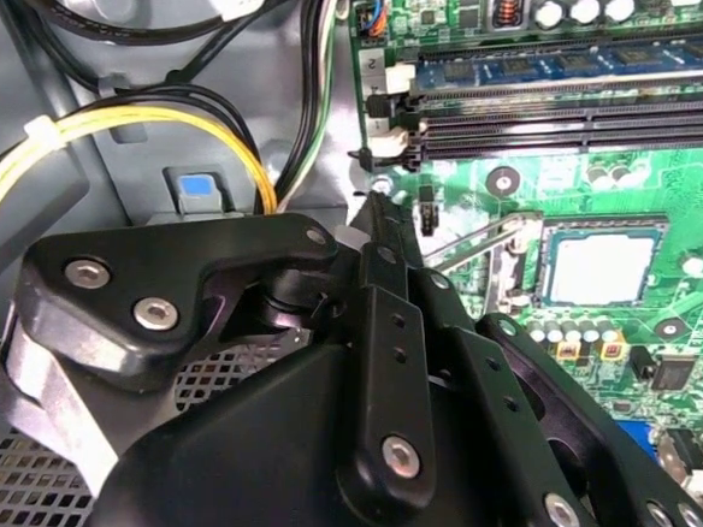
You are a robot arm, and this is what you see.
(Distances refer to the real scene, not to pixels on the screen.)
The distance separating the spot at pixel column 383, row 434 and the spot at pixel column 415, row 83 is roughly 9.6 cm.
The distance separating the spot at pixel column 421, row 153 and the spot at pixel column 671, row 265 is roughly 11.2 cm.
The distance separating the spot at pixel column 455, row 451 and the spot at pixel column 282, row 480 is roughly 3.1 cm.
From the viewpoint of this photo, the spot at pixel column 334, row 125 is 17.3 cm away.
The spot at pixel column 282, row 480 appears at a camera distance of 6.0 cm.
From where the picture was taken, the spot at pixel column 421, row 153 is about 15.5 cm away.
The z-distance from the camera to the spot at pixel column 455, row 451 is 7.8 cm.
